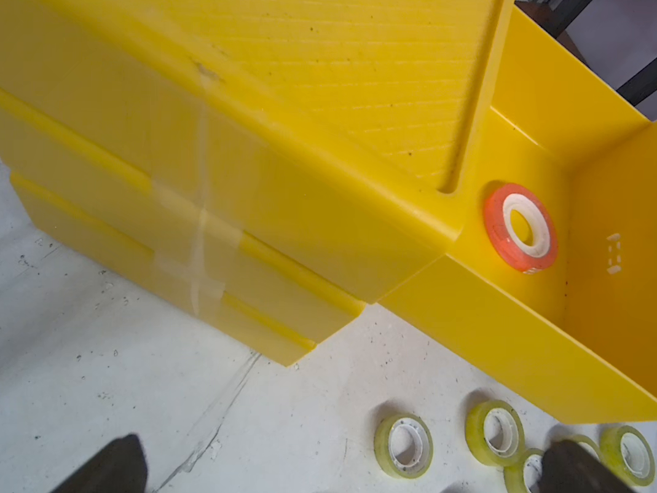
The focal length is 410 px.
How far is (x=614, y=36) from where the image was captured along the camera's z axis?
0.634 m

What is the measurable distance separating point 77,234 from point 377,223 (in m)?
0.217

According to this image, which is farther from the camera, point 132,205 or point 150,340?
point 150,340

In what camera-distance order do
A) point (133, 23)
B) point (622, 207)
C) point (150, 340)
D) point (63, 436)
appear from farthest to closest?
point (150, 340)
point (63, 436)
point (622, 207)
point (133, 23)

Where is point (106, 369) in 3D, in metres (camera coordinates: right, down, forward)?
(-0.147, 0.076, 0.289)

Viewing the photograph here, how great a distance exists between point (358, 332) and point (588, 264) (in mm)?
184

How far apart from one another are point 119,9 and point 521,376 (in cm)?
20.7

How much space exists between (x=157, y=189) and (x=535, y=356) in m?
0.175

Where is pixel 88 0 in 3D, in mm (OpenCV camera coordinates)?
(-71, -68, 124)

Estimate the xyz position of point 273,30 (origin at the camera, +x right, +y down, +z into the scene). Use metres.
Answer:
(-0.019, -0.074, 0.148)

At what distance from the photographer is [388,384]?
1.151 ft

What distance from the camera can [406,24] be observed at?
0.584 feet

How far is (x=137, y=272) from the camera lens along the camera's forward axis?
28.1cm

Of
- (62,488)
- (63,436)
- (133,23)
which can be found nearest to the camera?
(62,488)

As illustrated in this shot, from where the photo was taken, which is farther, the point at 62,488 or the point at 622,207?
the point at 622,207

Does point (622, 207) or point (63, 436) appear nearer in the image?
point (622, 207)

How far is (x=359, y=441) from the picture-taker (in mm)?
325

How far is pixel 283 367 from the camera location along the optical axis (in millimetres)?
327

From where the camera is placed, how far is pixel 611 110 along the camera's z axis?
260 millimetres

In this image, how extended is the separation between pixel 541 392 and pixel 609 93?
184 mm

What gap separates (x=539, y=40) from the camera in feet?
0.800

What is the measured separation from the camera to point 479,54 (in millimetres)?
190

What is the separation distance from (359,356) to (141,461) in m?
0.266
